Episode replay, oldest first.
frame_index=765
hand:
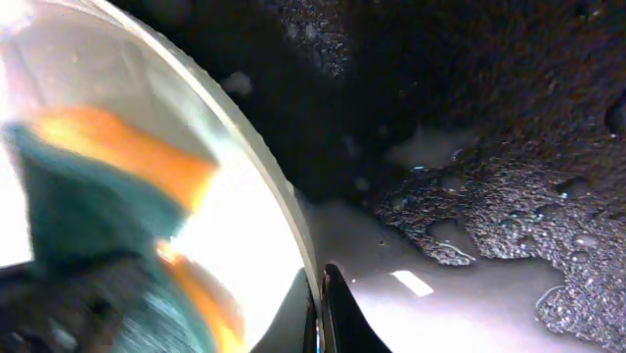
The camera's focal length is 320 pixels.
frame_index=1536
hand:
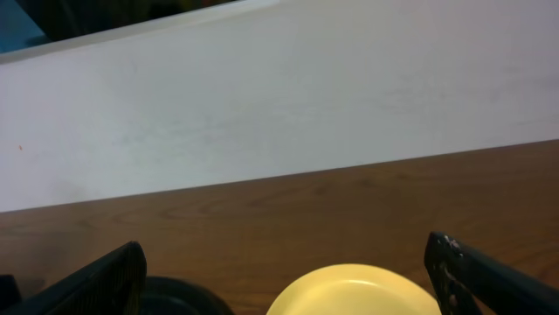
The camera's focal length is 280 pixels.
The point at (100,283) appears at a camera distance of 7 centimeters.
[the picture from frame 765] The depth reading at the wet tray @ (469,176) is 8 centimeters.
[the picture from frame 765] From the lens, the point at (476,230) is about 8 centimeters away.
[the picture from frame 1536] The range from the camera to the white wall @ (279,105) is 60 centimeters.
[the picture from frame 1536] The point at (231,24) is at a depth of 54 centimeters.
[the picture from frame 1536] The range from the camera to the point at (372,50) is 55 centimeters.
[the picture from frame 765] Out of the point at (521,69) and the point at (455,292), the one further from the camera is the point at (455,292).
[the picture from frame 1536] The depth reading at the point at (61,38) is 64 centimeters.
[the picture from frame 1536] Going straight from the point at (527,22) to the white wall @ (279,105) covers 48 centimeters.
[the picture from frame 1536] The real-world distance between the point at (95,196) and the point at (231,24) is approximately 54 centimeters.
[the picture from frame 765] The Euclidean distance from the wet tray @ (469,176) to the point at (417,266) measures 3 centimeters.
